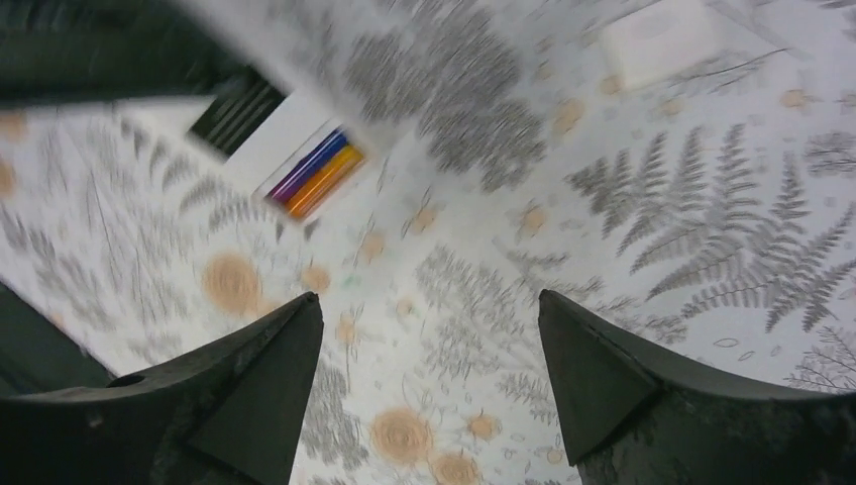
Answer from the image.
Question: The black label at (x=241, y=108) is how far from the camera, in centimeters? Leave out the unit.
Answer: 15.2

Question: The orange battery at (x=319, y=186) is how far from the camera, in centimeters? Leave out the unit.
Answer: 18.8

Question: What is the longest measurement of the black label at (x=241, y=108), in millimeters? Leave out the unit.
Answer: 31

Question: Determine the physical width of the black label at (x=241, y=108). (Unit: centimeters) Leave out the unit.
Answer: 1.8

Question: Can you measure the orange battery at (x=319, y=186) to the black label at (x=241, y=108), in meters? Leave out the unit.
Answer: 0.046

